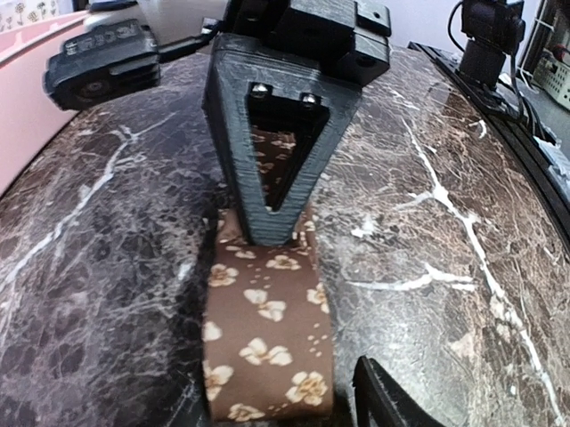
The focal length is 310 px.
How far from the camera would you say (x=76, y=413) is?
0.08 metres

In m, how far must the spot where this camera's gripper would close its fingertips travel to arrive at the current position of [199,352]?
0.04

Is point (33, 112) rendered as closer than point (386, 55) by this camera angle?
No

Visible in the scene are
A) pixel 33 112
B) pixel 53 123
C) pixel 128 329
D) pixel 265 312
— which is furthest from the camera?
pixel 53 123

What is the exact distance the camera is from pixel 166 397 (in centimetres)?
9.3

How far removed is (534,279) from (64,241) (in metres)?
0.27

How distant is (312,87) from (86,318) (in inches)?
5.40

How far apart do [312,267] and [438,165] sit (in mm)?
162

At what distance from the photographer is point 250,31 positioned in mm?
110

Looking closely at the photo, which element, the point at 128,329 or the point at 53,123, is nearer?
the point at 128,329

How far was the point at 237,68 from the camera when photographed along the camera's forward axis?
0.11 m

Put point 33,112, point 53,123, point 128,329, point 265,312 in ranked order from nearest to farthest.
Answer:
point 265,312, point 128,329, point 33,112, point 53,123

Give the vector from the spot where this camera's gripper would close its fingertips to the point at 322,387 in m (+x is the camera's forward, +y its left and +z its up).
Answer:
(-0.017, -0.010, 0.006)

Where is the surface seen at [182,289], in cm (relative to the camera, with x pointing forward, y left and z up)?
(12.5, 4.1, -3.2)

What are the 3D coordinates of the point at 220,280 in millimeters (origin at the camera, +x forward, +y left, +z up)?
(91, 17, -20)

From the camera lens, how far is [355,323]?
0.396 feet

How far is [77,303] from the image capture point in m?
0.11

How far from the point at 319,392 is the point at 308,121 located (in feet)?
0.36

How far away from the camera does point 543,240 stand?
163 mm

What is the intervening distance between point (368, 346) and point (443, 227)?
0.302 feet

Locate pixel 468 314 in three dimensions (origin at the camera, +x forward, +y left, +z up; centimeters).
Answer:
(12.4, -9.3, -4.9)

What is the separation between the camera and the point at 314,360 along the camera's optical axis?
78 mm

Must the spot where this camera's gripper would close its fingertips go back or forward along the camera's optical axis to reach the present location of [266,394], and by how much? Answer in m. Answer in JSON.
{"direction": "back", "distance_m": 0.019}

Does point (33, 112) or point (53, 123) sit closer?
point (33, 112)

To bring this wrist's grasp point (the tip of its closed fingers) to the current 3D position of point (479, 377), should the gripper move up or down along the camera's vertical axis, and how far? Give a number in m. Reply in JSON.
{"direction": "down", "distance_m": 0.018}

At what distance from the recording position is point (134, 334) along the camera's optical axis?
10.8 cm

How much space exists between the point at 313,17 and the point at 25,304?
17.4 cm
